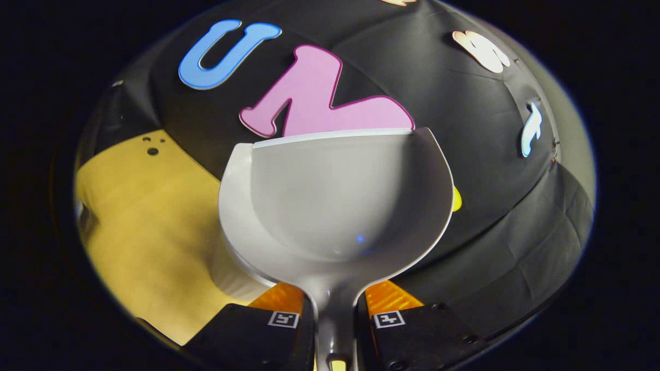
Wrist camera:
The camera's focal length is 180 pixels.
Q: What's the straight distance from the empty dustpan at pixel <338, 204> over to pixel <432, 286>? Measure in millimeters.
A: 703
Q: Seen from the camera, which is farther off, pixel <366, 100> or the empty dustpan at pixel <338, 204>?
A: pixel <366, 100>
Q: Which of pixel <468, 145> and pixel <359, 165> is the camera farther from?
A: pixel <468, 145>
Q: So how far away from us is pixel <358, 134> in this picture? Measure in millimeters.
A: 165
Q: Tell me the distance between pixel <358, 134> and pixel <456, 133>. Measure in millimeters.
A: 373
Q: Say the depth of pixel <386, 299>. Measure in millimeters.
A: 79
